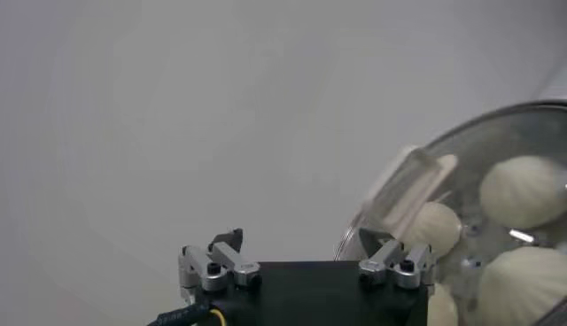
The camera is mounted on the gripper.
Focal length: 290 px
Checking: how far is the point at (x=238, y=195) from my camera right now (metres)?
I'd say 0.570 m.
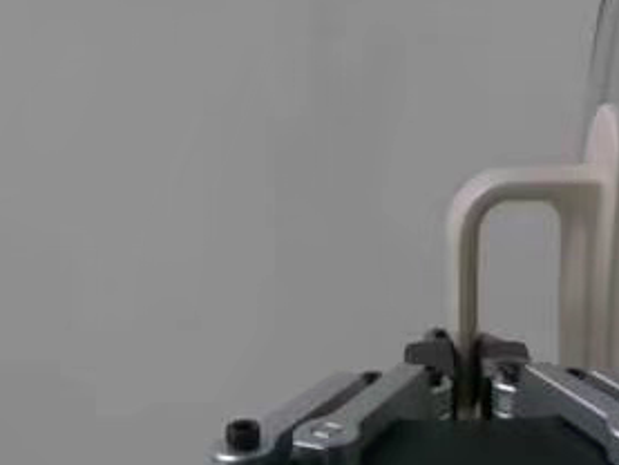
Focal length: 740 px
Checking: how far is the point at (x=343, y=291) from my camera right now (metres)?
I'd say 0.553 m.
